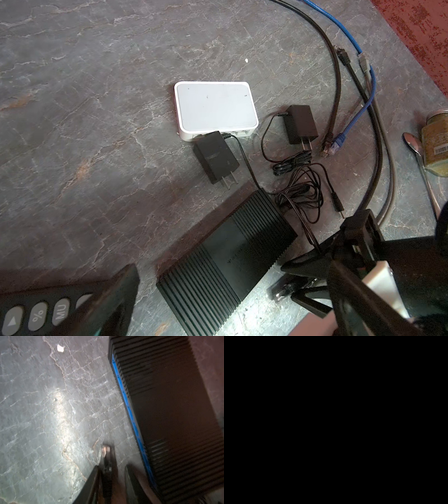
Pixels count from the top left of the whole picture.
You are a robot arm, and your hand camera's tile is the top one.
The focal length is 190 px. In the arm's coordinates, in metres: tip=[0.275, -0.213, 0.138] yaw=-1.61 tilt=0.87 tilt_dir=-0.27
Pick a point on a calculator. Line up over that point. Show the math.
Calculator: pixel (20, 317)
Where the gripper would land: (203, 260)
Error right in the picture ≈ -0.135 m
Error up in the picture ≈ -0.033 m
Picture right, in the arm's axes = (cos(yaw), sin(yaw)) = (cos(-1.61), sin(-1.61)) = (-0.039, -0.999)
Picture up, in the arm's axes = (-sin(yaw), cos(yaw)) = (0.999, -0.039)
Move = error right * picture right + error up * picture up = -0.135 * (-0.039, -0.999) + (-0.033) * (0.999, -0.039) = (-0.028, 0.136) m
Goal = tip + move = (0.275, -0.213) + (-0.028, 0.136) = (0.247, -0.077) m
Distance to move = sqrt((-0.028)^2 + 0.136^2) = 0.139 m
Lined up to begin with (within 0.02 m)? 0.139 >= 0.02, so no
